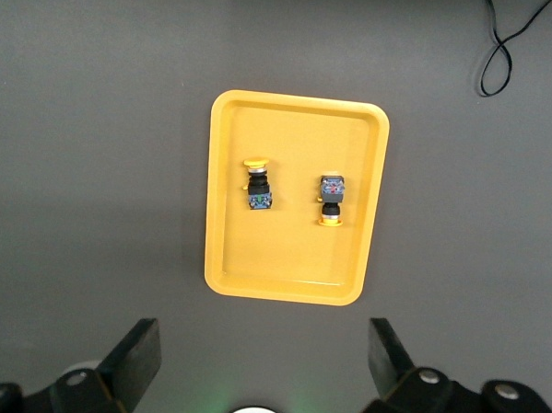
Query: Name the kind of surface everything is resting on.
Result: A plain grey, flat surface
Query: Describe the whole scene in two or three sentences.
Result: Seen from above, a yellow tray with rounded corners sits on a plain grey surface and holds two small parts with yellow caps, black middles and blue-grey ends. Dark gripper fingers reach in from the bottom corners. A thin black cable lies at the top right.
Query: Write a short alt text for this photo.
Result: Two small push-button-like components lie in a shallow container below a robot gripper.
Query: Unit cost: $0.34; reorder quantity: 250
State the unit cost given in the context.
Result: $0.34
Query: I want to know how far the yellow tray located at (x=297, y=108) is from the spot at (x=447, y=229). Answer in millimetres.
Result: 320
